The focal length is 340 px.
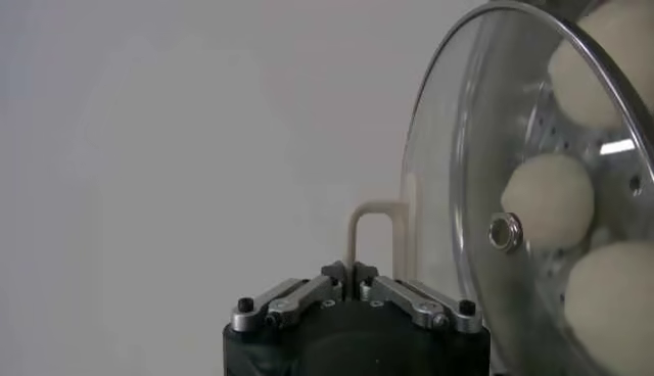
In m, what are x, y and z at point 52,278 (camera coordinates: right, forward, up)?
(-0.422, 0.508, -0.136)

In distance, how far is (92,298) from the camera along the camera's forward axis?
50.2 centimetres

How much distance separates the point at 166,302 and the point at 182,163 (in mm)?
207

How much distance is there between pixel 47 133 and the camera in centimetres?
50.9

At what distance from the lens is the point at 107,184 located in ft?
1.659

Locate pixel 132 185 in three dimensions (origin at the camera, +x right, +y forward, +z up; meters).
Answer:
(-0.297, 0.504, 0.006)

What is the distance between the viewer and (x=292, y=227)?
488mm

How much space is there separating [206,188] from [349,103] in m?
0.246

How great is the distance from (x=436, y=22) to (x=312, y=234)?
36.6 cm

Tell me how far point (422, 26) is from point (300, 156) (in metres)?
0.268

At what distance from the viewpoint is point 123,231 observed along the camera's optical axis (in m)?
0.504

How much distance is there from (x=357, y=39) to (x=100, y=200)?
17.99 inches

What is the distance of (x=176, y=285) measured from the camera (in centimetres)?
49.6

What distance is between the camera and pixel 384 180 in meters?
0.488

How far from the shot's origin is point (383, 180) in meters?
0.488

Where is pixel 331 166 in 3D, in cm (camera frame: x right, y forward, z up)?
(0.4, 49.0, 3.4)

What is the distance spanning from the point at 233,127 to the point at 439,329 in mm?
429

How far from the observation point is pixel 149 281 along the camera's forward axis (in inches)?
19.61
